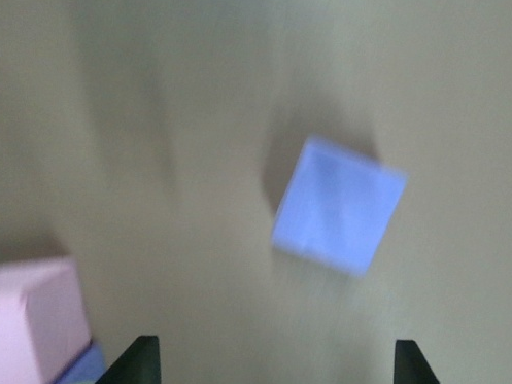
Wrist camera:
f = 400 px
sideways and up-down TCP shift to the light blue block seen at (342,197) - Right 32 mm / up 64 mm.
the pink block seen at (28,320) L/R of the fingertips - Left.
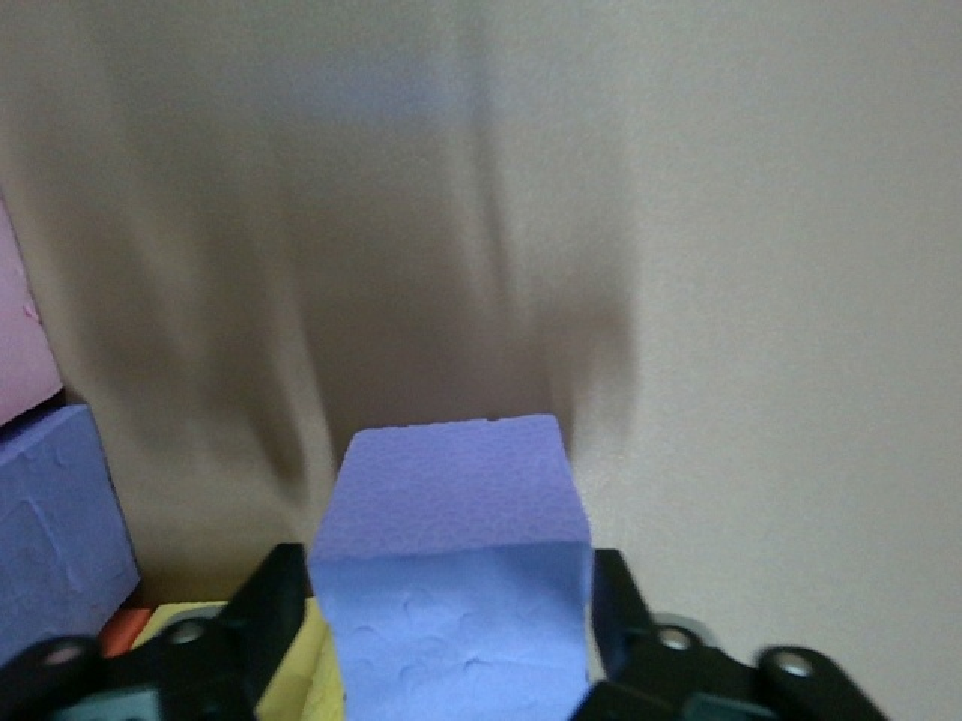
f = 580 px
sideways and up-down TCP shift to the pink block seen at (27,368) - Left 111 mm / up 63 mm.
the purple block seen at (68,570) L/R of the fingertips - Left.
